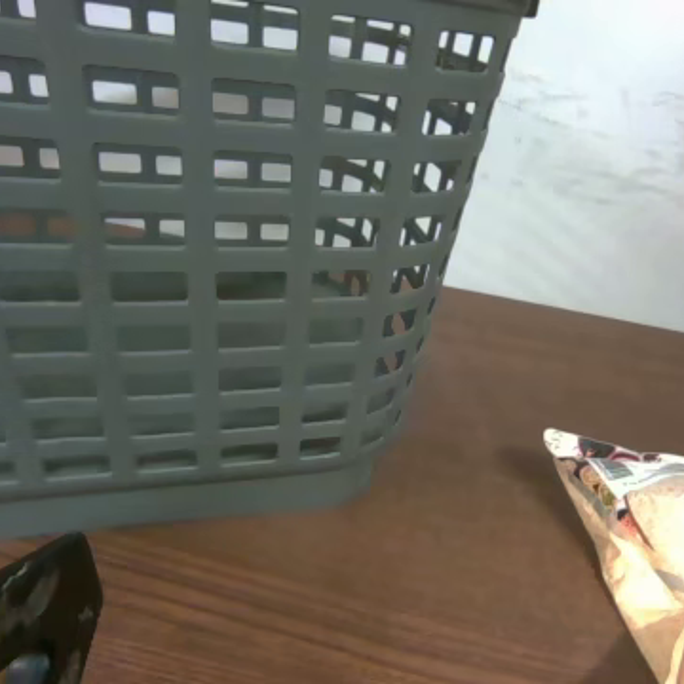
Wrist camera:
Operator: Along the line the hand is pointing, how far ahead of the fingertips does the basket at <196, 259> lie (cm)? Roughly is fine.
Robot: It's 14 centimeters.
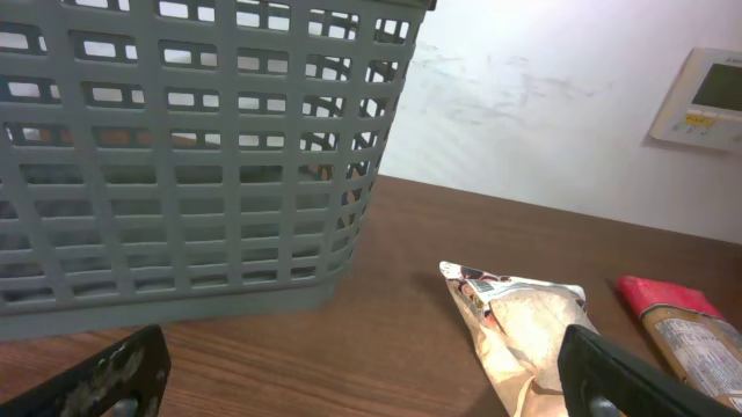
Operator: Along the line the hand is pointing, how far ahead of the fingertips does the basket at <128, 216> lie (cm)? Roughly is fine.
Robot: It's 13 centimeters.
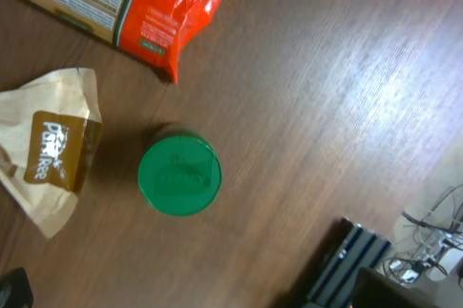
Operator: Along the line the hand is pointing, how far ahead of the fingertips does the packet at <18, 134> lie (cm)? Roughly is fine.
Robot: It's 17 centimeters.
